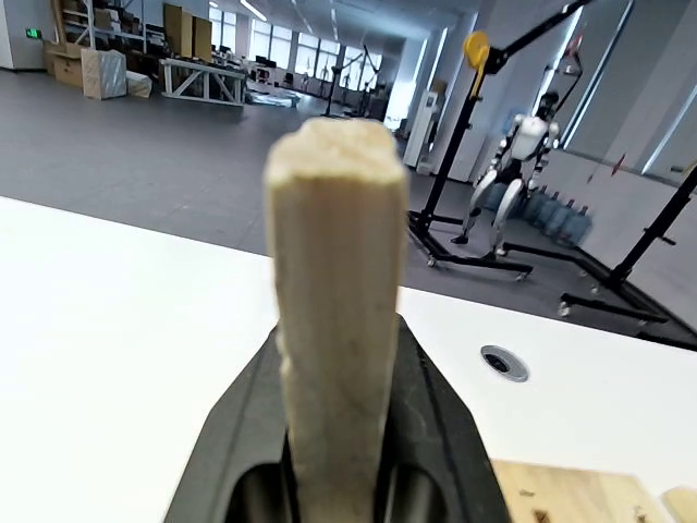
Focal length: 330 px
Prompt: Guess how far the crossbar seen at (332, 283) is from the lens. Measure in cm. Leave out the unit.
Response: 5.3

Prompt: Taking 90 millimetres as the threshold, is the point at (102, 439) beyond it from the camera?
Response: yes

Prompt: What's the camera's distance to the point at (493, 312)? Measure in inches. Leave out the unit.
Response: 19.4

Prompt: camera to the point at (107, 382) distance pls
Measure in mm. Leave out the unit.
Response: 248

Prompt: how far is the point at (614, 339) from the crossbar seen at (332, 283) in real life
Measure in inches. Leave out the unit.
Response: 24.7

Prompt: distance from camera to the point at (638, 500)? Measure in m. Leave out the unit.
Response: 0.245

